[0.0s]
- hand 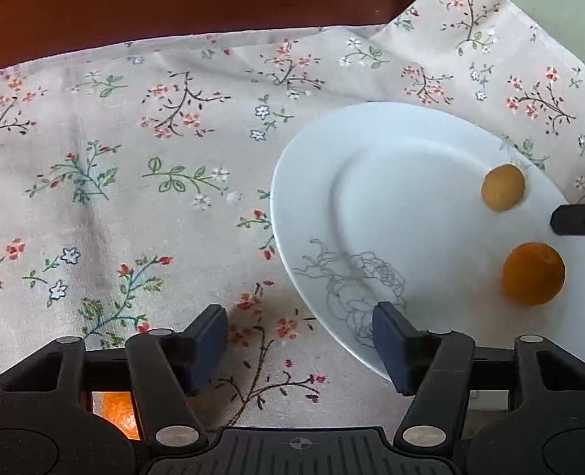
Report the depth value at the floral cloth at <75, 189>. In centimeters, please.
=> About 19.9 cm.
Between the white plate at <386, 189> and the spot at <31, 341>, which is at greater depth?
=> The white plate at <386, 189> is the more distant one.
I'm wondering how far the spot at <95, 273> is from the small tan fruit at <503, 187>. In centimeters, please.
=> ~22.9 cm
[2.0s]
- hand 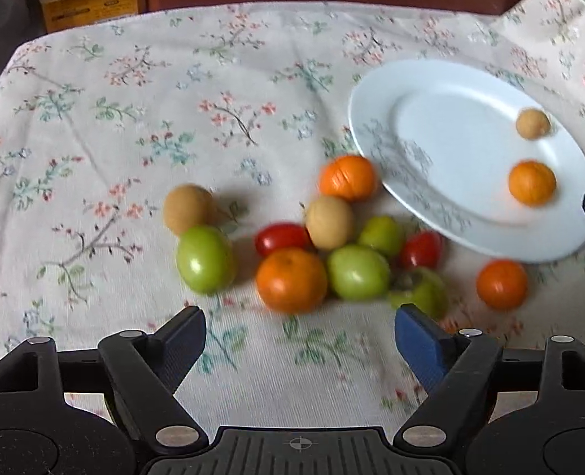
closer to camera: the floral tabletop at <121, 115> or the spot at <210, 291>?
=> That would be the spot at <210, 291>.
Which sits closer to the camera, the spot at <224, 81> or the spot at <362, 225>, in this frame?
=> The spot at <362, 225> is closest.
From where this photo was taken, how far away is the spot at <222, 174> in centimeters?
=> The depth is 25.7 cm.
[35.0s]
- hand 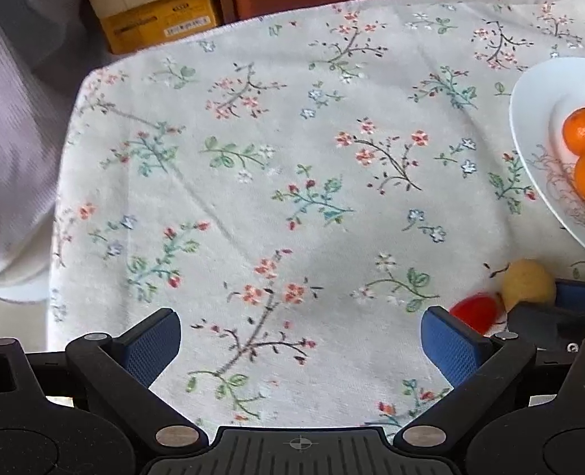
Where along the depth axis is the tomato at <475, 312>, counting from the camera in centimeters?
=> Looks like 17.5 cm.
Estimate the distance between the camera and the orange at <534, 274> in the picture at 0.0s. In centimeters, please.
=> It's roughly 18.7 cm from the lens.
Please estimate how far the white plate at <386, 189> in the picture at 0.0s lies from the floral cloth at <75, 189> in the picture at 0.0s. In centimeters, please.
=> It's about 17.1 cm.
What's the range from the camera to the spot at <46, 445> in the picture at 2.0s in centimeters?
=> The spot at <46, 445> in the picture at 2.0s sits about 5.4 cm away.
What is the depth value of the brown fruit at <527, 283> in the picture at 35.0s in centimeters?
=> The depth is 17.0 cm.
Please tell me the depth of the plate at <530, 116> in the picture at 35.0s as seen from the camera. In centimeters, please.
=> Approximately 23.3 cm.
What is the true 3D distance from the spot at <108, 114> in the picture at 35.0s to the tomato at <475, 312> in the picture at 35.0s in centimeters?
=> approx 26.7 cm
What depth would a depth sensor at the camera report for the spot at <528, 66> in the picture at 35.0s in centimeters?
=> Roughly 27.4 cm.
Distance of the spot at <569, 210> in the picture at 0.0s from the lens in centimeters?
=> It's 21.0 cm away.
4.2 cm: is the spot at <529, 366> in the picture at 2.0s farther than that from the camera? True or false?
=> True
